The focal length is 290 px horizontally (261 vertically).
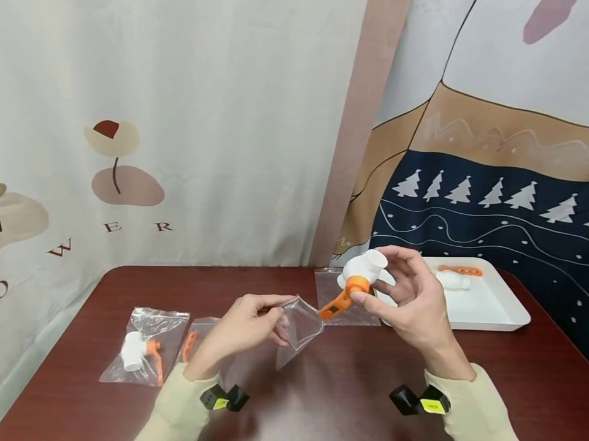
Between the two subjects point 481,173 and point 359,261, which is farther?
point 481,173

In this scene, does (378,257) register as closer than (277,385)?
Yes

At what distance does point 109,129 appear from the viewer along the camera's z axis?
0.472 m

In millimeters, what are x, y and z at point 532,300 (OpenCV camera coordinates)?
(503, 189, 665)

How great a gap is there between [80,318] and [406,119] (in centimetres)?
77.2

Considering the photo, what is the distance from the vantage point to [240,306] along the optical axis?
1.290 ft

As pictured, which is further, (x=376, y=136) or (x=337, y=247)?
(x=337, y=247)

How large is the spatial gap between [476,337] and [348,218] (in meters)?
0.335

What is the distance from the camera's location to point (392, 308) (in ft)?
1.097

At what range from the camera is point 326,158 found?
0.525 metres

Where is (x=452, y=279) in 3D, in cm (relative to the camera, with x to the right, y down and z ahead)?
(33.8, 14.2, 65.7)

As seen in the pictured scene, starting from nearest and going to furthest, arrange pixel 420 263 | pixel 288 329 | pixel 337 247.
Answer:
pixel 420 263 → pixel 288 329 → pixel 337 247

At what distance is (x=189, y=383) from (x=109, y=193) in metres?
0.443

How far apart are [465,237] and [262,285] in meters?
0.477

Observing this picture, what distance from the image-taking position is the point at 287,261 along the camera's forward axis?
0.731m

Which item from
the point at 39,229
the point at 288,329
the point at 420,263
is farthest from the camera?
the point at 39,229

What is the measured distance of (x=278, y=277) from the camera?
71.7 centimetres

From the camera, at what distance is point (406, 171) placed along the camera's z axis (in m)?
0.565

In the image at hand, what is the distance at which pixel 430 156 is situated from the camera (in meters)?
0.553

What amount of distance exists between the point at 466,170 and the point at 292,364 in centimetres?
51.9

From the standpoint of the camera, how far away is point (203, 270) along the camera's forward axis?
727 millimetres

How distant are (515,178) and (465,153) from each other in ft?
0.421

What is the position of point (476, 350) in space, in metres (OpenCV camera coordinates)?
(0.324, 0.258, 0.549)
